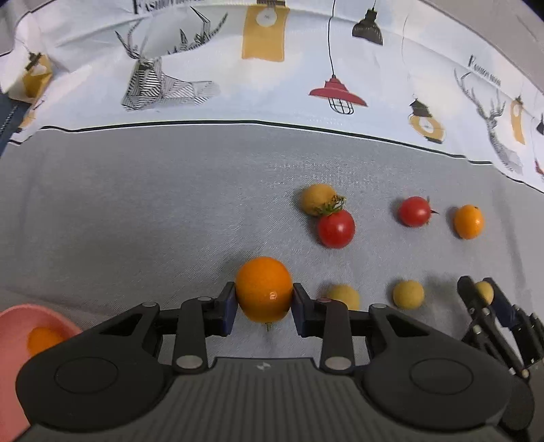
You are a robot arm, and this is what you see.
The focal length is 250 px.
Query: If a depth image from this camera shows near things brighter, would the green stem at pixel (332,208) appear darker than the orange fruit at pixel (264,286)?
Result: yes
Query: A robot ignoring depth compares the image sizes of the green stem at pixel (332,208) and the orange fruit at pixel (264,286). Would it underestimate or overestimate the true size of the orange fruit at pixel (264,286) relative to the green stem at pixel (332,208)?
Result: overestimate
